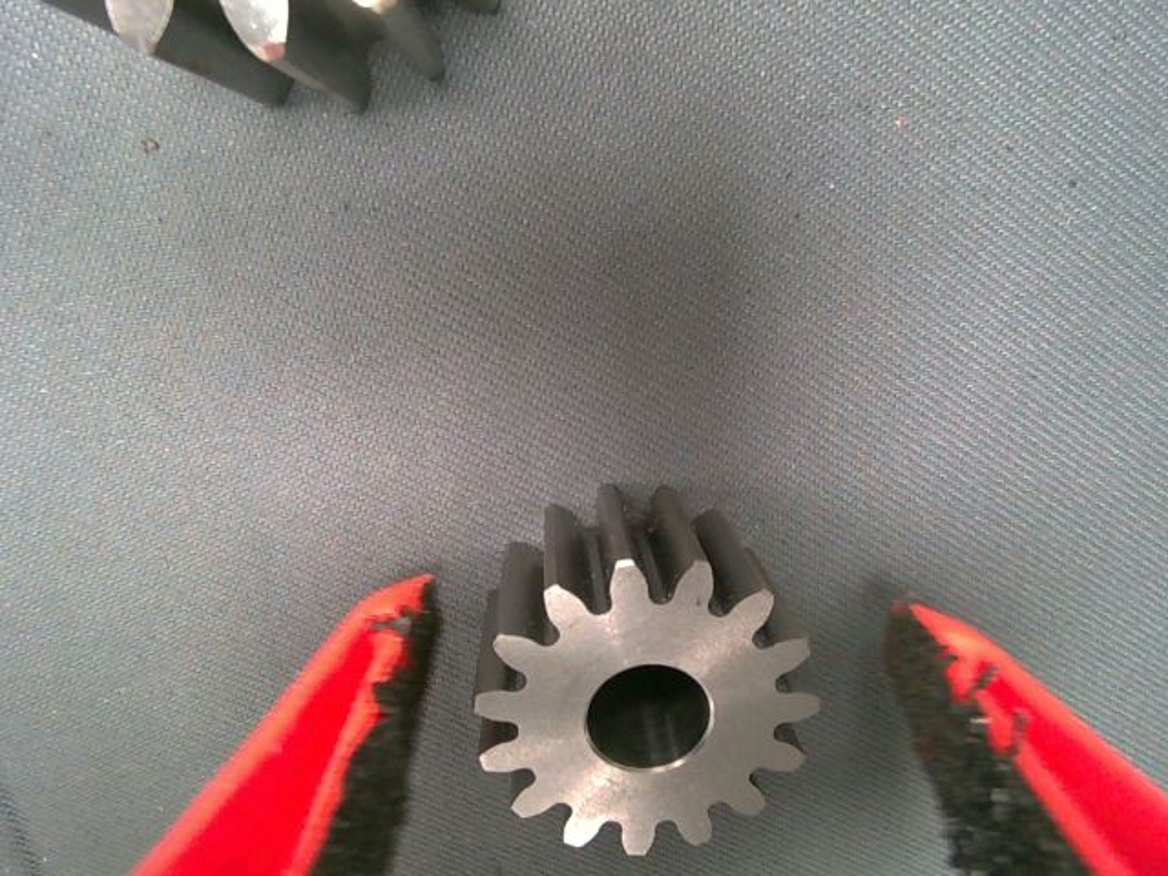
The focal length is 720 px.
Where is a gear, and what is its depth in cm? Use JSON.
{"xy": [634, 661], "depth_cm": 8.1}
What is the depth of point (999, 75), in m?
0.091
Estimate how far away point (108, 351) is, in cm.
9.1
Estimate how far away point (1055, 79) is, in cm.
9.2
